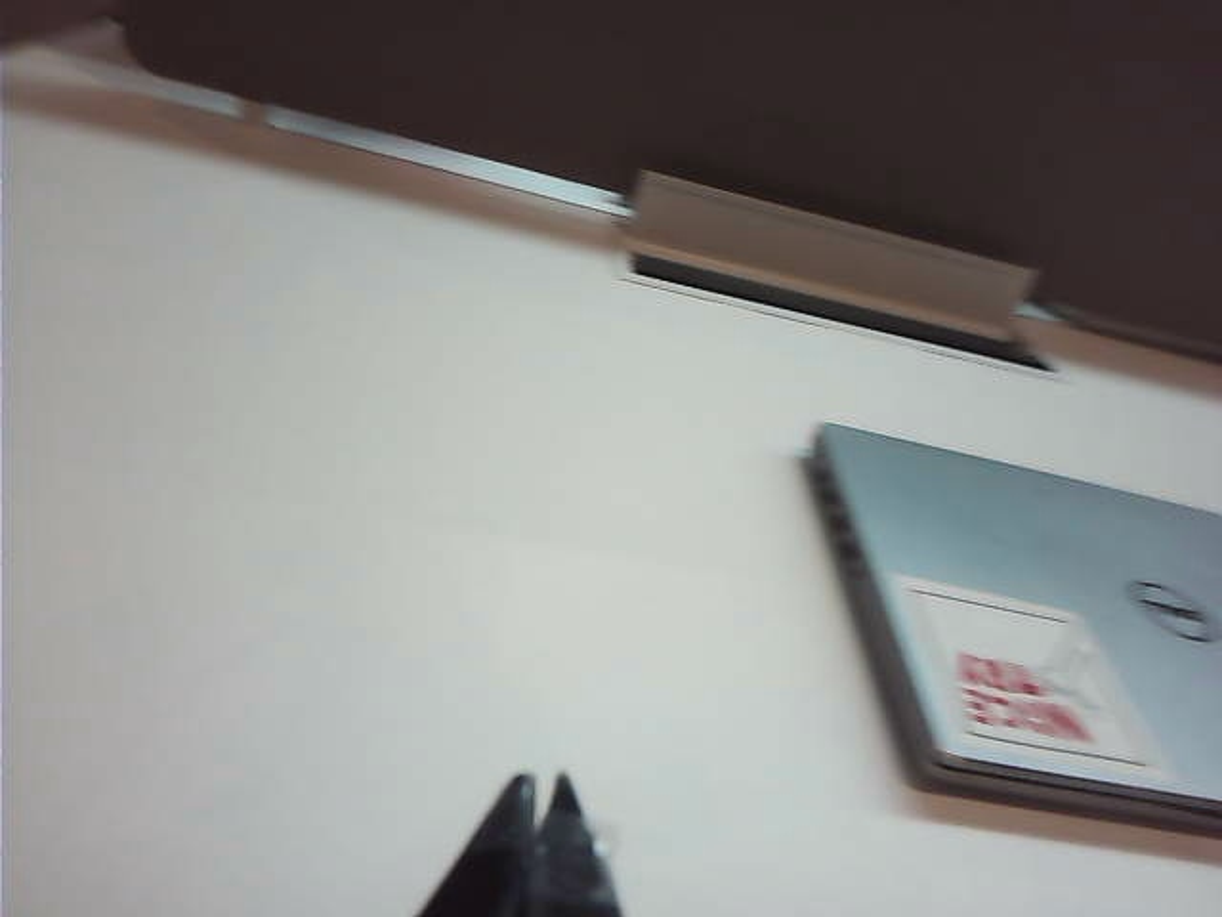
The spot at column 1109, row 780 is 0.018 m above the table.
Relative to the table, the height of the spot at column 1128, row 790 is 0.015 m.
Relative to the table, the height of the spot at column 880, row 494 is 0.021 m.
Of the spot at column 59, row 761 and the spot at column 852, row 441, the spot at column 59, row 761 is lower.
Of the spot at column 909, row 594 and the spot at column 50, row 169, the spot at column 909, row 594 is higher.
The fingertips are 0.141 m off the table.
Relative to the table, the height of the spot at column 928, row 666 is 0.020 m.
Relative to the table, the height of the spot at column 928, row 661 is 0.020 m.
